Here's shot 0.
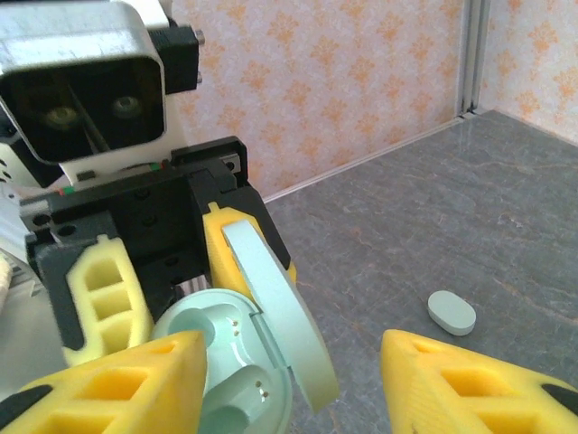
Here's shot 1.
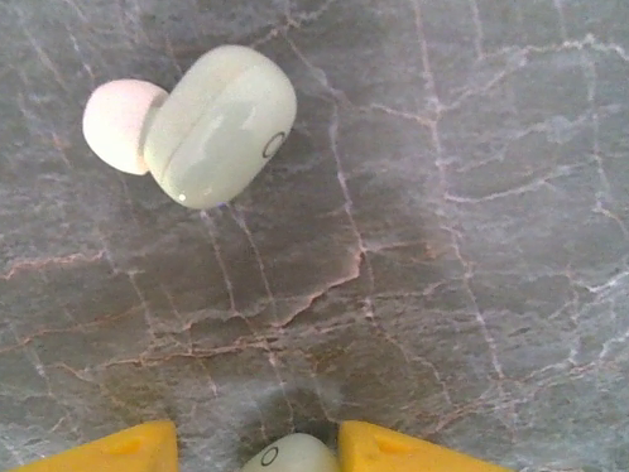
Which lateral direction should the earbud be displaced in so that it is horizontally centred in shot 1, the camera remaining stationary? right
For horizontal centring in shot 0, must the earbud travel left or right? left
